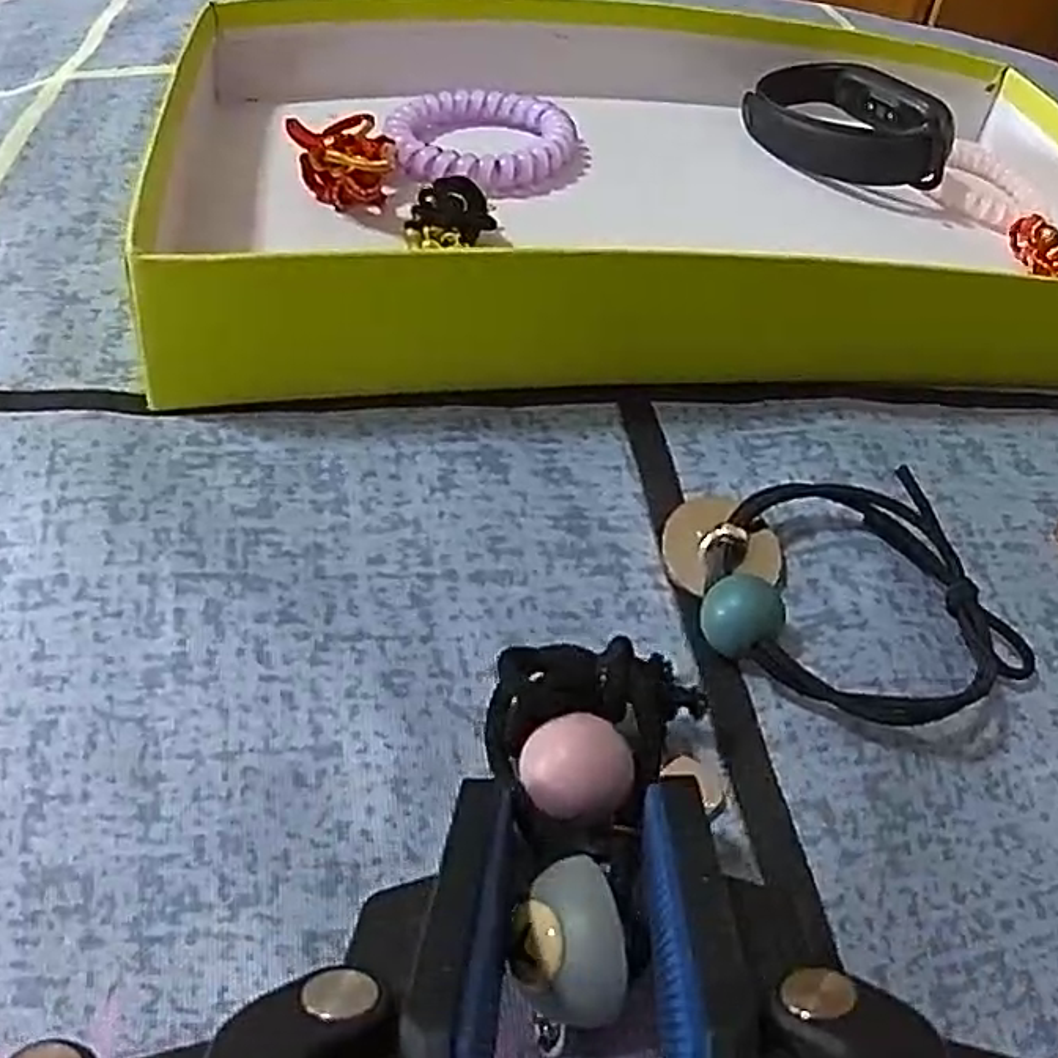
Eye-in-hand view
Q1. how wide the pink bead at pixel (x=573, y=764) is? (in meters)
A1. 0.015 meters.

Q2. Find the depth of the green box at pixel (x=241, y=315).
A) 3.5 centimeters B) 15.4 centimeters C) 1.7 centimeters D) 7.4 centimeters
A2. B) 15.4 centimeters

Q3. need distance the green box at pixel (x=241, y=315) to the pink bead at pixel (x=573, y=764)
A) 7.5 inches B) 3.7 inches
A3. B) 3.7 inches

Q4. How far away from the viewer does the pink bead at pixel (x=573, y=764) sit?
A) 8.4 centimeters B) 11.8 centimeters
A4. B) 11.8 centimeters

